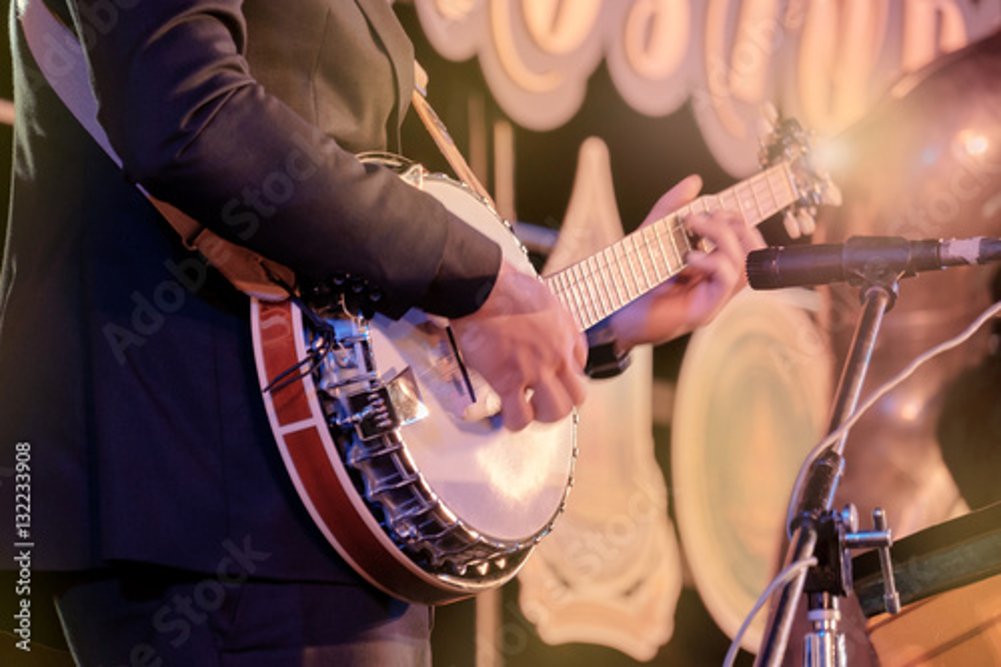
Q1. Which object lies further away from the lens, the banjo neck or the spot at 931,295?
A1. It would be the spot at 931,295.

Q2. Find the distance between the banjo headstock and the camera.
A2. Approximately 1.65 metres.

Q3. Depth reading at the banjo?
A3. 1.17 metres from the camera.

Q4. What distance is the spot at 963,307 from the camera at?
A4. I'd estimate 2.01 metres.

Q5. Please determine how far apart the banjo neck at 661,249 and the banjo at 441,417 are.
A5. Roughly 0.35 metres in a straight line.

